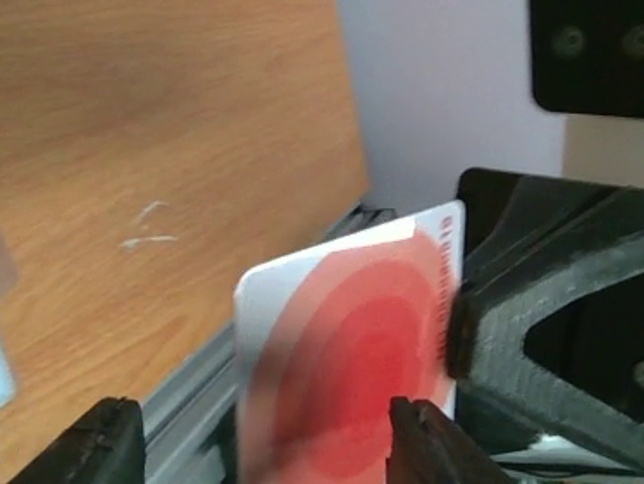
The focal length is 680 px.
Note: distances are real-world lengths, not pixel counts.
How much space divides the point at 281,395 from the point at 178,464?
27.6cm

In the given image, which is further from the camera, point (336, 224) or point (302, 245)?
point (336, 224)

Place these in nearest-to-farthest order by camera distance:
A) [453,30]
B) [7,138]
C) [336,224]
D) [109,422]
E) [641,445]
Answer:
[109,422], [641,445], [7,138], [336,224], [453,30]

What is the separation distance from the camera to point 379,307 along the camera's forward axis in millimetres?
111

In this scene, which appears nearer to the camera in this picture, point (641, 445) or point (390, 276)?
point (390, 276)

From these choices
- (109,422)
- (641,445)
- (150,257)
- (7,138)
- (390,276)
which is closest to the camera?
(109,422)

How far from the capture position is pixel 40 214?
274mm

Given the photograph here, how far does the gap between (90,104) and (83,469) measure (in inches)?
10.51

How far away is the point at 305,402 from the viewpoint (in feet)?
0.35

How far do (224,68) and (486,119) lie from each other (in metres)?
0.33

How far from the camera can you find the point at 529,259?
13.9cm

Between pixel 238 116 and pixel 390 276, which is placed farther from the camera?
pixel 238 116

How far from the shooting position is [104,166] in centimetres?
31.4

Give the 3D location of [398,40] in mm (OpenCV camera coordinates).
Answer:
(75, -200, 665)

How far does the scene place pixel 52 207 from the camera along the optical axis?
0.28 meters

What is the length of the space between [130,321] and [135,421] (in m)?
0.25

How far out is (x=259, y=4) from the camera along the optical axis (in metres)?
0.48

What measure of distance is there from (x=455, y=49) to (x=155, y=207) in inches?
16.12

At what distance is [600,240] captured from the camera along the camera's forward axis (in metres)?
0.15

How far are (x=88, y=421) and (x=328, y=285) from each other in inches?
1.54

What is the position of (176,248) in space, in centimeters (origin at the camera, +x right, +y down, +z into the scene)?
(-8.0, 0.4, 36.6)

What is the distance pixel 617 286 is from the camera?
166 mm

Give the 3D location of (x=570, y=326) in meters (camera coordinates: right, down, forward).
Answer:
(0.062, 0.021, 0.176)
